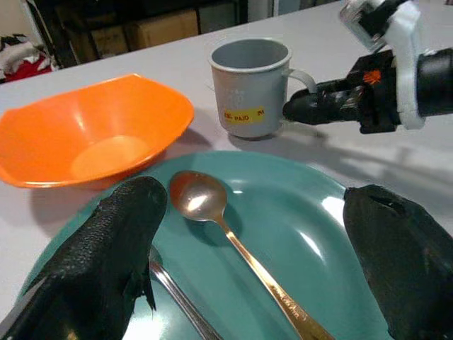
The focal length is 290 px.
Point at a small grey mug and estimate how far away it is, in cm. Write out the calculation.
Pixel: (252, 71)
Opposite edges: (215, 94), (311, 77)
Size in the image = sqrt((311 - 215)^2 + (94 - 77)^2) = 97 px
Actual size: about 9.3 cm
Distance = focal length * actual size / size in the image = 290 * 9.3 / 97 = 27.8 cm
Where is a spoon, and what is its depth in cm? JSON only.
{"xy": [197, 194], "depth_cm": 21.9}
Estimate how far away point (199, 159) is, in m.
0.248
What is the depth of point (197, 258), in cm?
19.8
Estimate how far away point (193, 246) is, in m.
0.206
